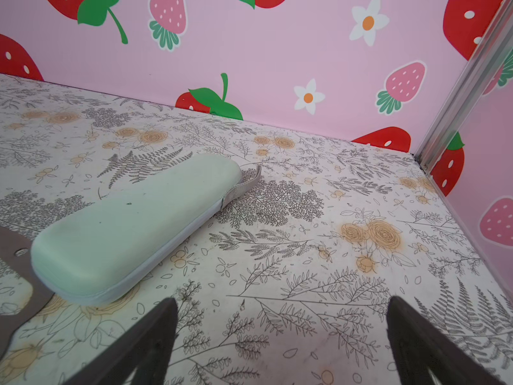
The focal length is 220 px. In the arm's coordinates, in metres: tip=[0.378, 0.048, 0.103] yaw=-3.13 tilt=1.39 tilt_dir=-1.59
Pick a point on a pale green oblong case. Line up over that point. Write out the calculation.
Pale green oblong case: at (96, 252)
Going straight down, the gripper lands at: (260, 377)
Offset right in the image ≈ -0.121 m
Offset up in the image ≈ 0.050 m
Image right, in the arm's axes = (cos(yaw), sin(yaw)) = (cos(-3.13), sin(-3.13)) = (-1.000, -0.012)
Image up, in the arm's axes = (-sin(yaw), cos(yaw)) = (0.012, -1.000)
Move = offset right * image right + offset up * image up = -0.121 * (-1.000, -0.012) + 0.050 * (0.012, -1.000) = (0.122, -0.049) m
New position = tip + move = (0.378, 0.048) + (0.122, -0.049) = (0.500, -0.001) m
Distance to move = sqrt(0.122^2 + (-0.049)^2) = 0.131 m
Lined up to begin with (within 0.02 m)? 0.131 >= 0.02, so no
